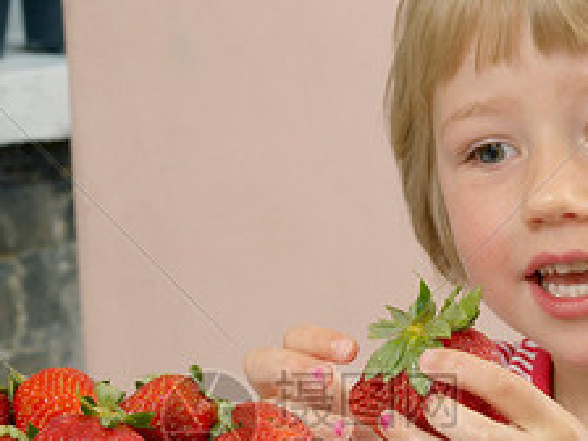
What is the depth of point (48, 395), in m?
0.82
